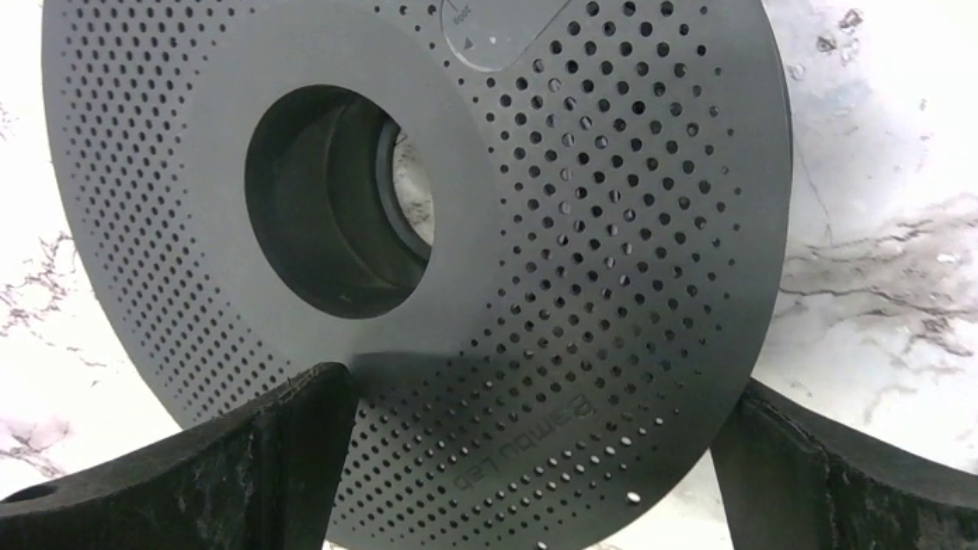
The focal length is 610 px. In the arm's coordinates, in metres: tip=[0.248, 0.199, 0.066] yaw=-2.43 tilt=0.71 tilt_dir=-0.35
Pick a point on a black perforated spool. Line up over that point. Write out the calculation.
Black perforated spool: pixel (553, 366)
Going straight down, the gripper lands at: (525, 377)
Gap right in the image ≈ 0.013 m
Gap up in the image ≈ 0.009 m
Image right, in the arm's axes = (cos(yaw), sin(yaw)) = (cos(-2.43), sin(-2.43)) = (-0.757, -0.653)
Image up, in the arm's axes = (-sin(yaw), cos(yaw)) = (0.653, -0.757)
Move = gap right × image right + gap up × image up = 0.013 × (-0.757, -0.653) + 0.009 × (0.653, -0.757) = (-0.004, -0.015) m
Goal = tip + move = (0.248, 0.199) + (-0.004, -0.015) = (0.244, 0.184) m
Distance to move = √((-0.004)² + (-0.015)²) = 0.016 m
Lined up before moving (within 0.02 m)? 0.016 < 0.02, so yes
